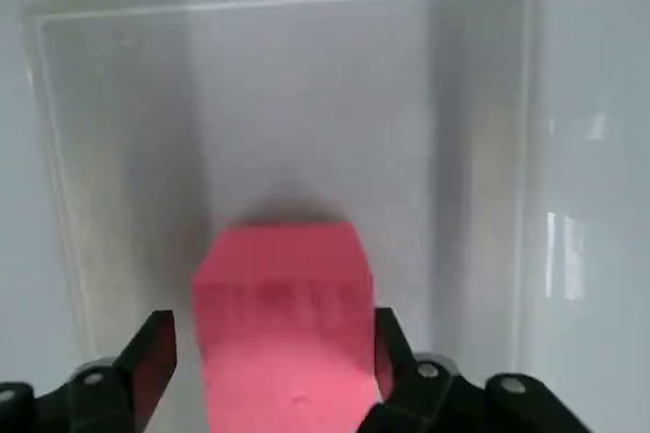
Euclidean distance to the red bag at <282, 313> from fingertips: 3.1 centimetres
